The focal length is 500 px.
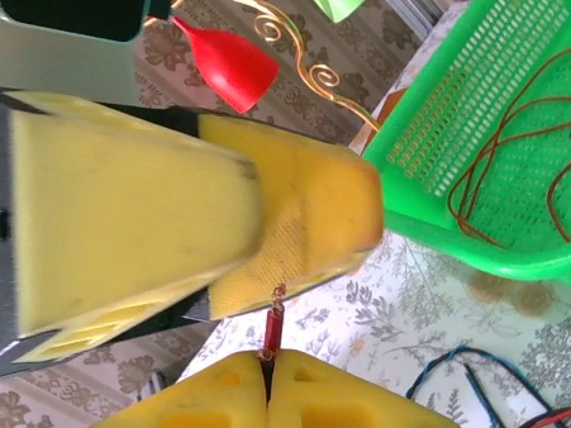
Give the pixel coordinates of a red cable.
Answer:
(499, 142)

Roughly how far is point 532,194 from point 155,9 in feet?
1.23

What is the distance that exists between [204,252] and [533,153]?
17.72 inches

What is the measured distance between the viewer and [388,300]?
48.8 cm

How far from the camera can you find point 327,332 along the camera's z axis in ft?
1.73

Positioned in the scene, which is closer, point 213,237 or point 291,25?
point 213,237

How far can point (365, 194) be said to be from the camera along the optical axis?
100 millimetres

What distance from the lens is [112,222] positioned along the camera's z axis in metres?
0.07

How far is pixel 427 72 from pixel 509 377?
0.922 ft

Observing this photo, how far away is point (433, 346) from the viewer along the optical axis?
1.371ft

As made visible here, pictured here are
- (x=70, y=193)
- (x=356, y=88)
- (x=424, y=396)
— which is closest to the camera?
(x=70, y=193)

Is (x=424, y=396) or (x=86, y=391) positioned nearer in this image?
(x=424, y=396)

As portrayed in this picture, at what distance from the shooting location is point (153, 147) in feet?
0.23

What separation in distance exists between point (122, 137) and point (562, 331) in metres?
0.36

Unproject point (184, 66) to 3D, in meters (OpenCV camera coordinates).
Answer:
(-0.148, -0.215, 0.704)

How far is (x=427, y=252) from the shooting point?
0.49m

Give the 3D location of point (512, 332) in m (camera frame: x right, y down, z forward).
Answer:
(0.165, 0.086, 0.373)

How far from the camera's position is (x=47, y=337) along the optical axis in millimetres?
74
